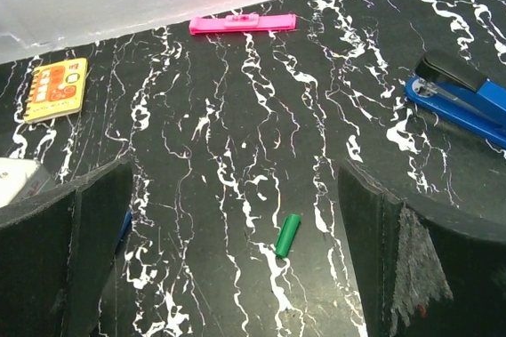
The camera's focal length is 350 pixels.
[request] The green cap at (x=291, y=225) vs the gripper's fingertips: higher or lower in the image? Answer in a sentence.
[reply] In the image, the green cap at (x=291, y=225) appears lower than the gripper's fingertips.
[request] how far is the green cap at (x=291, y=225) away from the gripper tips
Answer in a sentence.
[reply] The straight-line distance between the gripper tips and the green cap at (x=291, y=225) is 8.0 inches.
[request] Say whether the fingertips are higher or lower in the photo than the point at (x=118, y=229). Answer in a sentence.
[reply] The fingertips are higher in the photo.
